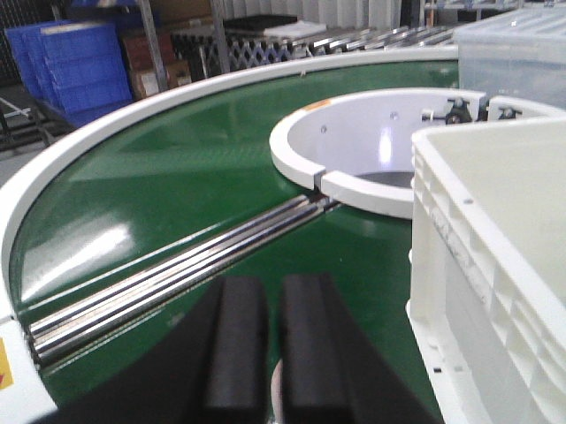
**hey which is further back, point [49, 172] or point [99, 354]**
Point [49, 172]

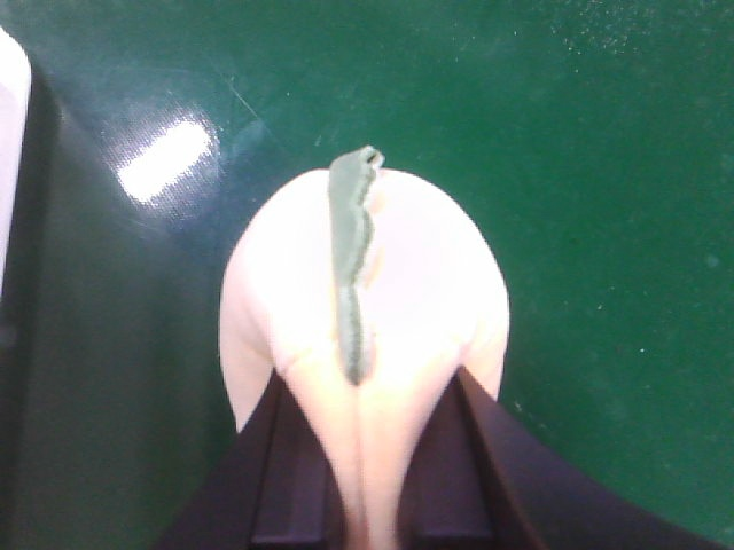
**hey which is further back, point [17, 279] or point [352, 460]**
Point [17, 279]

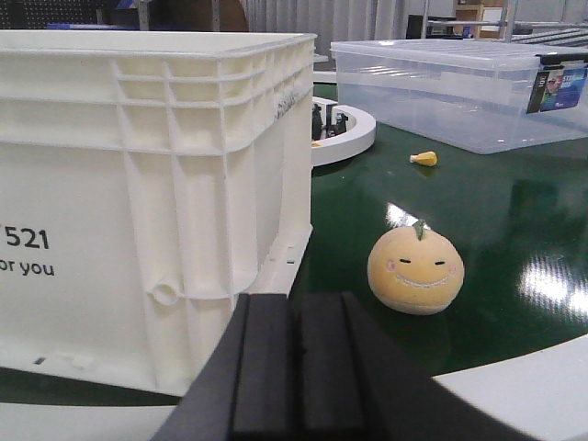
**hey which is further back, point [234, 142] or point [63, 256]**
Point [63, 256]

